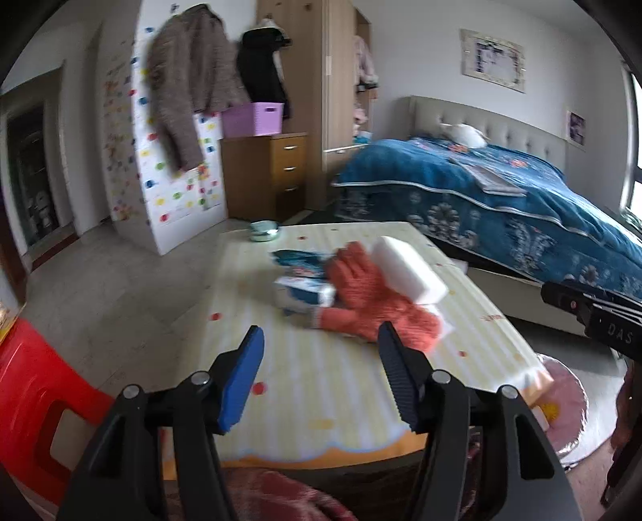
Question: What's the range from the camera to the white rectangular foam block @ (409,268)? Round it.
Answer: 28 cm

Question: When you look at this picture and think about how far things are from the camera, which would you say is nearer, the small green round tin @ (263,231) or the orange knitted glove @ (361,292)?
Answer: The orange knitted glove

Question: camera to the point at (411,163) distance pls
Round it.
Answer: 57 cm

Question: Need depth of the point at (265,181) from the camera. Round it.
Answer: 140 cm

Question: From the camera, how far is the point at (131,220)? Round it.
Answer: 125 cm

